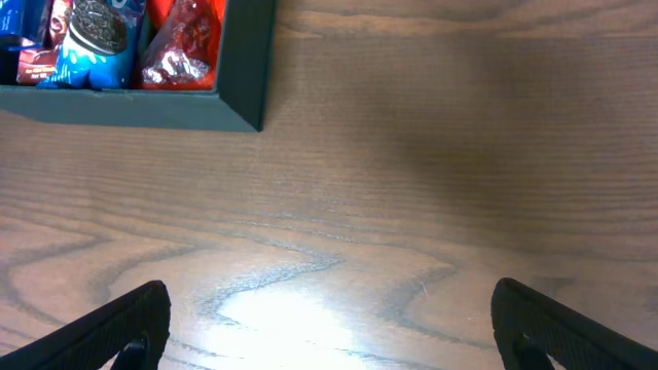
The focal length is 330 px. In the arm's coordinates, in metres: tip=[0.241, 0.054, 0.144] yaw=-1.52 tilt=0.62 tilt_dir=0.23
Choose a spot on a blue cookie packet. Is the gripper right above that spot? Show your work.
Blue cookie packet: at (99, 44)
Going straight down, the gripper lands at: (353, 267)
Gap right in the image ≈ -0.161 m
Gap up in the image ≈ 0.144 m
Image right, in the arm's axes = (cos(yaw), sin(yaw)) = (cos(-1.52), sin(-1.52)) = (0.051, -0.999)
Image up, in the arm's axes = (-sin(yaw), cos(yaw)) = (0.999, 0.051)
Move = gap right * image right + gap up * image up = -0.161 * (0.051, -0.999) + 0.144 * (0.999, 0.051) = (0.136, 0.168) m
Target = tip + move = (0.241, 0.054) + (0.136, 0.168) = (0.377, 0.222) m
Distance to move = sqrt(0.136^2 + 0.168^2) = 0.216 m
Lined up (within 0.02 m)? 0.216 >= 0.02, so no
